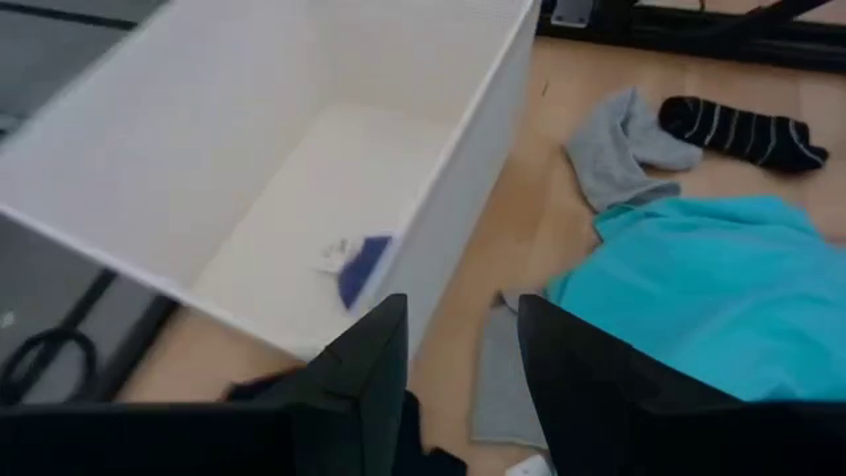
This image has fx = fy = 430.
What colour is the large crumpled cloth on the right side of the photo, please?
Bright turquoise blue

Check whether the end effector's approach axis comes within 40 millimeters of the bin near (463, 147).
yes

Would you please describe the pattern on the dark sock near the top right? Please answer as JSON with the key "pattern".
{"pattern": "thin light stripes"}

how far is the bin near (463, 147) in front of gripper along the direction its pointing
181 millimeters

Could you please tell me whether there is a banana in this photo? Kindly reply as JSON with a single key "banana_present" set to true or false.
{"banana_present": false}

